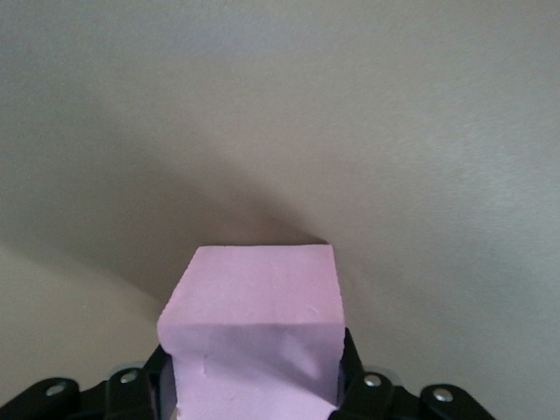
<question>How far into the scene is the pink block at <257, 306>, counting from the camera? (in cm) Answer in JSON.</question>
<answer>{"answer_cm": 13.1}</answer>
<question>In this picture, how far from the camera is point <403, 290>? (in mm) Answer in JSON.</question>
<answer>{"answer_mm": 180}</answer>
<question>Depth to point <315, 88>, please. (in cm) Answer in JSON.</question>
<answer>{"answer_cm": 15.1}</answer>
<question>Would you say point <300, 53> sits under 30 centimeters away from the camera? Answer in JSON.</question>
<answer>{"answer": true}</answer>
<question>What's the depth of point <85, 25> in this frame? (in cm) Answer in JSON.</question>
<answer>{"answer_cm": 14.8}</answer>
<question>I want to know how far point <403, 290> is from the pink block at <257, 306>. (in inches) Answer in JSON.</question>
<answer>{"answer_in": 3.3}</answer>
